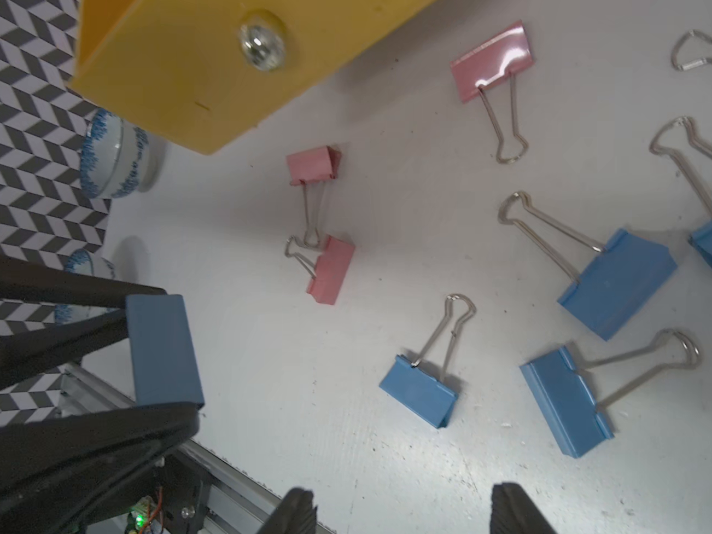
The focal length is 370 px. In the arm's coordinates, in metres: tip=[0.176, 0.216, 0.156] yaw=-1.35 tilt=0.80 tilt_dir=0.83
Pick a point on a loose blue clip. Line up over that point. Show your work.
Loose blue clip: pixel (421, 398)
Going straight down, the gripper lands at: (506, 417)
Offset right in the image ≈ -0.049 m
Offset up in the image ≈ 0.008 m
Image right, in the arm's axes = (cos(yaw), sin(yaw)) = (cos(-1.35), sin(-1.35)) = (0.219, -0.976)
Image up, in the arm's axes = (-sin(yaw), cos(yaw)) = (0.976, 0.219)
Move = offset right * image right + offset up * image up = -0.049 * (0.219, -0.976) + 0.008 * (0.976, 0.219) = (-0.003, 0.050) m
New position = tip + move = (0.176, 0.216) + (-0.003, 0.050) = (0.173, 0.266) m
Length of the move = sqrt((-0.003)^2 + 0.050^2) = 0.050 m
Lined up already (within 0.02 m)? 0.050 >= 0.02, so no
